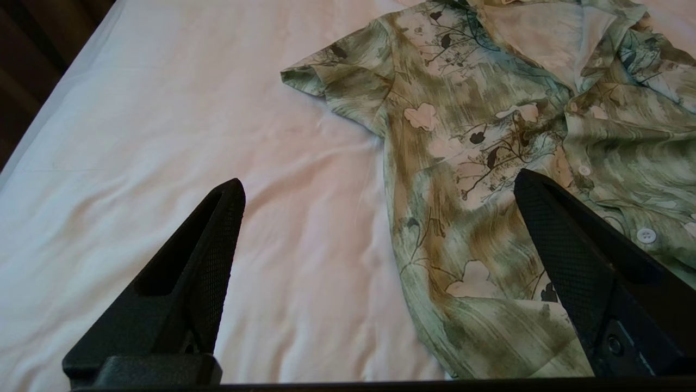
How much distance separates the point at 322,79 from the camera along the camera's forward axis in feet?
1.325

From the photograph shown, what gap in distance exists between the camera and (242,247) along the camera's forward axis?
0.319 metres

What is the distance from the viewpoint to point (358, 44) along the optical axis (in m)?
0.482

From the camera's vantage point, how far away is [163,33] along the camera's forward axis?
478mm

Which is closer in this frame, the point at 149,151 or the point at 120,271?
the point at 120,271

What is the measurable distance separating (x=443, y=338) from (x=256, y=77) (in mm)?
362

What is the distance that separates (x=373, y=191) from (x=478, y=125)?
15.7 centimetres

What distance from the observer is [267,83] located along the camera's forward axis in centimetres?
43.8

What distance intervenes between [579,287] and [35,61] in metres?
1.540

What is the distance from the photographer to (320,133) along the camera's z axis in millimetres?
394

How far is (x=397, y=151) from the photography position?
0.356 metres

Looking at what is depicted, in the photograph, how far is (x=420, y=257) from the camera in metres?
0.291

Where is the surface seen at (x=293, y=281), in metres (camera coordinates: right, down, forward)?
(-0.047, 0.069, 0.305)

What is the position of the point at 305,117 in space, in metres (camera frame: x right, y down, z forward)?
(-0.049, -0.095, 0.408)

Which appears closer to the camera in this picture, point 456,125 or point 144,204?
point 144,204

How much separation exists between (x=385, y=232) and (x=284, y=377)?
147 millimetres

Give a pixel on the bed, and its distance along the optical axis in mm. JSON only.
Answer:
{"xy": [163, 136], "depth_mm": 382}

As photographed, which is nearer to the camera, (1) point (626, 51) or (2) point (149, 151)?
(2) point (149, 151)
